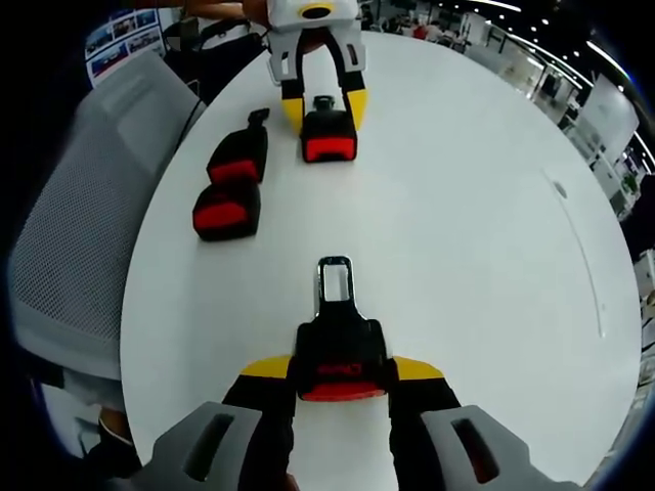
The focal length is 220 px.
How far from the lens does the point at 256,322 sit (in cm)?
13.8

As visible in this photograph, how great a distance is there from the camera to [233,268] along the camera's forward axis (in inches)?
6.09

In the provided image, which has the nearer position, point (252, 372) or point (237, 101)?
point (252, 372)

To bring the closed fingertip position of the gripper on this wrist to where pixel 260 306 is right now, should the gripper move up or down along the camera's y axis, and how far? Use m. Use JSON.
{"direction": "up", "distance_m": 0.025}

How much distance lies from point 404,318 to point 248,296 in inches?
4.39

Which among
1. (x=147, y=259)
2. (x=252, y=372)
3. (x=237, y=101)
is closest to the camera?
(x=252, y=372)

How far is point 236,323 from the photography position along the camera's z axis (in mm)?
137

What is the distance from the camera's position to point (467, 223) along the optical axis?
0.569 feet

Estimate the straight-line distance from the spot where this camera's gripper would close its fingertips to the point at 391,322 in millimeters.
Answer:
40

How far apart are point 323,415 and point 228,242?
14.8 cm

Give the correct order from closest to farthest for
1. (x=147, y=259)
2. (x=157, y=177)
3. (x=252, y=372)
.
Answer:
(x=252, y=372), (x=147, y=259), (x=157, y=177)

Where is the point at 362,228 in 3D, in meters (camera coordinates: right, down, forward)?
(0.022, -0.020, 0.169)

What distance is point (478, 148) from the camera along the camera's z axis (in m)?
0.228

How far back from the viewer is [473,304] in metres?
0.143

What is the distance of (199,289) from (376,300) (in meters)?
0.136

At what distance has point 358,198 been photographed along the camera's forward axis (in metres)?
0.182

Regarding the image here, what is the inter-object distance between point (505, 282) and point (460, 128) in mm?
239

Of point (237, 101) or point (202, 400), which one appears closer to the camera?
point (202, 400)

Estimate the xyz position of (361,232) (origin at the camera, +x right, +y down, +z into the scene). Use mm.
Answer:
(21, -17, 168)

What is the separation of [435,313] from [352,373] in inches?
3.05

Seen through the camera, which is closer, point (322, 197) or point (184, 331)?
point (184, 331)

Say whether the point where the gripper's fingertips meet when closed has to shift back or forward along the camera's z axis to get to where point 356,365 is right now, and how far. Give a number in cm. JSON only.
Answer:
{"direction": "back", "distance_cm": 2.2}

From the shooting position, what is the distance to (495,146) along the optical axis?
0.778 feet

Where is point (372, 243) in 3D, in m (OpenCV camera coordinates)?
(0.029, -0.008, 0.164)

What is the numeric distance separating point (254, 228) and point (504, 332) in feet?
0.720

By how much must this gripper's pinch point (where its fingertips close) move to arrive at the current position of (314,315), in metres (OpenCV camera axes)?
(-0.017, -0.021, 0.016)

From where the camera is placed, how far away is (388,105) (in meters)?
0.260
